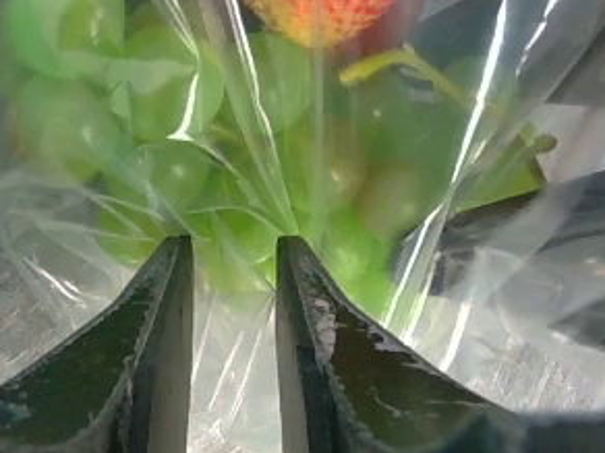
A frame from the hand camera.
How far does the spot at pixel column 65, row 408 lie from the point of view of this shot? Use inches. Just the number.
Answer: 3.0
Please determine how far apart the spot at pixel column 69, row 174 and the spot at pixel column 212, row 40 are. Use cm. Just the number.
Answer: 3.8
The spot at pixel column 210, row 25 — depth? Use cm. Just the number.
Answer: 14.4
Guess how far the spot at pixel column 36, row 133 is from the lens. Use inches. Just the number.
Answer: 5.9
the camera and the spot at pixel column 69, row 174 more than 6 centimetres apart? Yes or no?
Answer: Yes
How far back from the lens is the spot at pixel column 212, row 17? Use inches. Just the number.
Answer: 5.6
